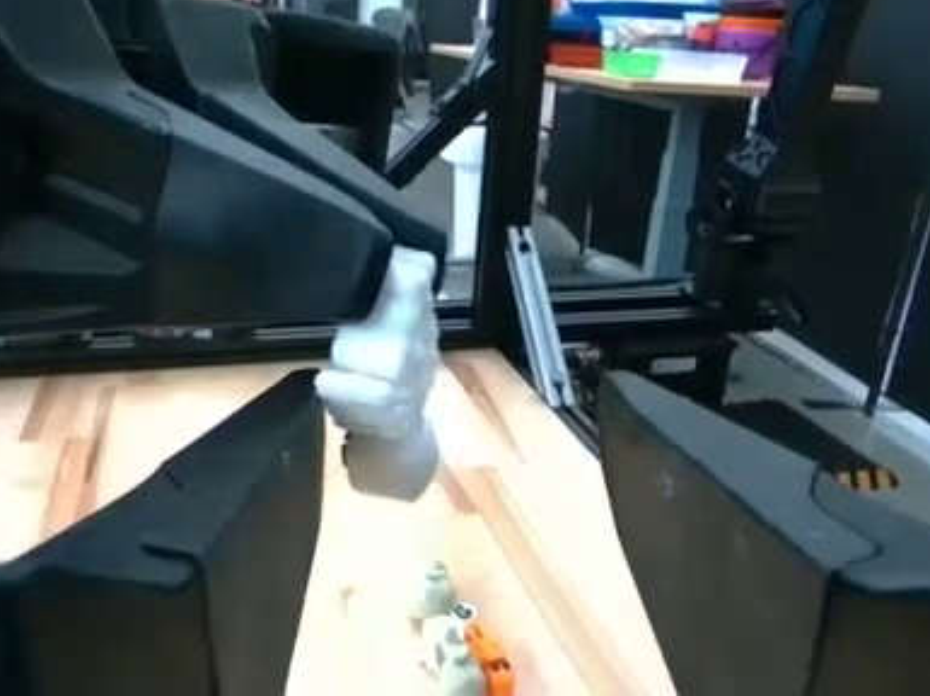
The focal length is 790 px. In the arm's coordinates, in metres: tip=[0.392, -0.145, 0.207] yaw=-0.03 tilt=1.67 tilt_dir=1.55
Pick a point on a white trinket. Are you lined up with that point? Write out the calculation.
White trinket: at (387, 395)
Going straight down, the gripper lands: below the image
Error right in the image ≈ -0.011 m
Error up in the image ≈ -0.009 m, ignoring height (the point only appears above the landing spot because of the viewpoint)
Image right, in the arm's axes = (cos(yaw), sin(yaw)) = (cos(-0.03), sin(-0.03)) = (1.000, -0.030)
Image up, in the arm's axes = (-sin(yaw), cos(yaw)) = (0.030, 1.000)
Move = error right × image right + error up × image up = -0.011 × (1.000, -0.030) + (-0.009) × (0.030, 1.000) = (-0.011, -0.009) m
Target = tip + move = (0.392, -0.145) + (-0.011, -0.009) = (0.381, -0.154) m
Distance to move = √((-0.011)² + (-0.009)²) = 0.014 m
Lined up (within 0.02 m)? 0.014 < 0.02, so yes
